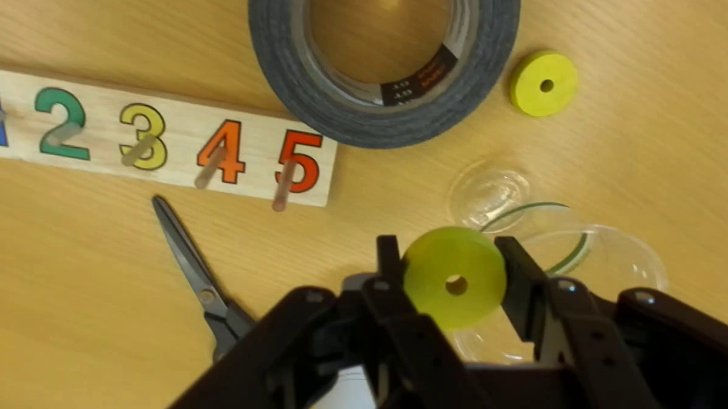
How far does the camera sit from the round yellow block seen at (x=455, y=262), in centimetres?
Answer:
approximately 14.4 cm
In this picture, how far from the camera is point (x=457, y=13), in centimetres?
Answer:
approximately 22.3 cm
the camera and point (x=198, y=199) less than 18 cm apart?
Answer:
no
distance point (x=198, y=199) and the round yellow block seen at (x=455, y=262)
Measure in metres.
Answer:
approximately 0.204 m
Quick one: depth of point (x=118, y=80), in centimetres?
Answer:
approximately 25.5 cm
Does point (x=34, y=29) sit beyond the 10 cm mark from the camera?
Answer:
yes
